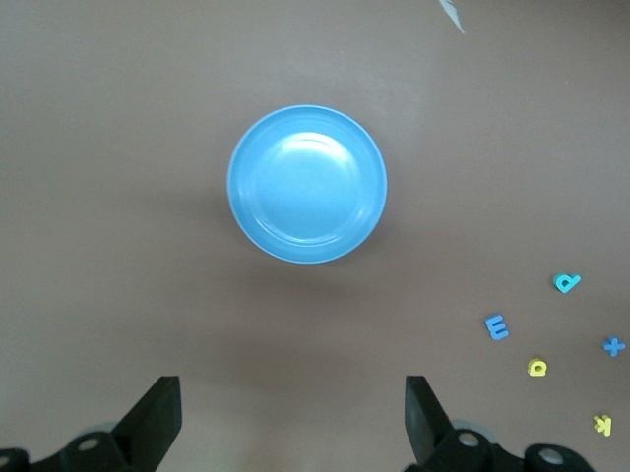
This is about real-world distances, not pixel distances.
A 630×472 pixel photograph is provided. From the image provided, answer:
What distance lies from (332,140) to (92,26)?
1.037 ft

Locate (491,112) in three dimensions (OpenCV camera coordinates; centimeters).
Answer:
(21.8, -16.1, 47.7)

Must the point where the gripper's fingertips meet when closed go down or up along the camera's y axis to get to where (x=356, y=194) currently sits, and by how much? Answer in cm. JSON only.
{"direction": "up", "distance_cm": 12.2}

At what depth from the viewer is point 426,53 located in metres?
0.46

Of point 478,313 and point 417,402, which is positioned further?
point 478,313

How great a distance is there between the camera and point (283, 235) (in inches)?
19.83

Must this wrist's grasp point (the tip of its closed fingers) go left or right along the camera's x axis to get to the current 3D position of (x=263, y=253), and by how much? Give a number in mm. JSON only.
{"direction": "left", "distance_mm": 64}

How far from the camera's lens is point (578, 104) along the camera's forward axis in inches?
18.69

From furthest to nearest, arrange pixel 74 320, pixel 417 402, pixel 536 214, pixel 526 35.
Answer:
pixel 74 320
pixel 536 214
pixel 526 35
pixel 417 402

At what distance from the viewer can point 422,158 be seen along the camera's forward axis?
0.49 metres

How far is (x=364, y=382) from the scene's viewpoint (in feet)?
1.86

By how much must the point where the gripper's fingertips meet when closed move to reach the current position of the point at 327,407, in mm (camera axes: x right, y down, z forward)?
(24, 192, 413)

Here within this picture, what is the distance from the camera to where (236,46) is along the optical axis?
457 mm

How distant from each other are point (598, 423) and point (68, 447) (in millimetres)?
730

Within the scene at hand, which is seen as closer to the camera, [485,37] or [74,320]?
[485,37]

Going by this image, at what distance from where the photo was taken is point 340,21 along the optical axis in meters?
0.45

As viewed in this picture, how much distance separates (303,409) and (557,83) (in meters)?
0.56

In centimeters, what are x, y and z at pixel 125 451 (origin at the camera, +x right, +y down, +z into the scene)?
(-5.6, 6.2, 11.0)

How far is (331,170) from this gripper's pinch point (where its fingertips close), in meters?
0.36

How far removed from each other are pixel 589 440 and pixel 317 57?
70.0 cm

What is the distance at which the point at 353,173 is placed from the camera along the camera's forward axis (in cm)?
48.7

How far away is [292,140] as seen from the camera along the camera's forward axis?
477 millimetres

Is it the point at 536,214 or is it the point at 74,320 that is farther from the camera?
the point at 74,320

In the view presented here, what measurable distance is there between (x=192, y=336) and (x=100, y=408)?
7.64 inches

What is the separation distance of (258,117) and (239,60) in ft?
0.23

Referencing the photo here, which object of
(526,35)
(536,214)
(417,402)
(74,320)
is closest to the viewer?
(417,402)

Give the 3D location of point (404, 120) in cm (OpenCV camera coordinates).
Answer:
(10.8, -15.1, 47.9)
